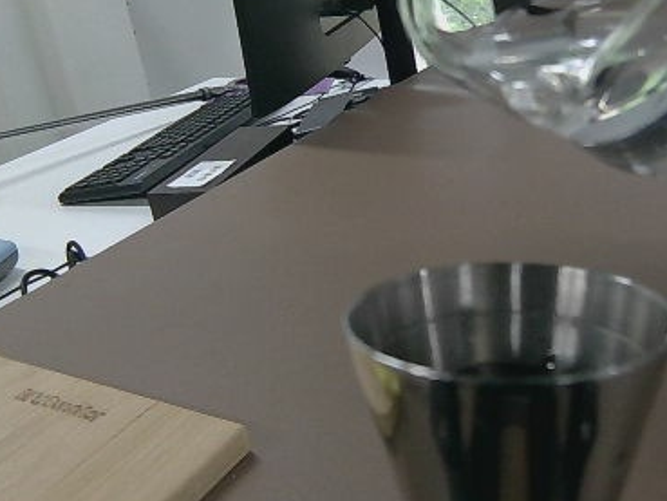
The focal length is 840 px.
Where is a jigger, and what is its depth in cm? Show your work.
Pixel: (534, 465)
Opposite edges: (376, 426), (642, 426)
Size in pixels = 642 − 376 = 266 px
Real size ≈ 3.3 cm
Depth = focal length × real size / size in pixels = 840 × 3.3 / 266 = 10.4 cm
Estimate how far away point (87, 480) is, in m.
0.41
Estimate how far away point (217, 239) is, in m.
0.71
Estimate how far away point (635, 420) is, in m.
0.10
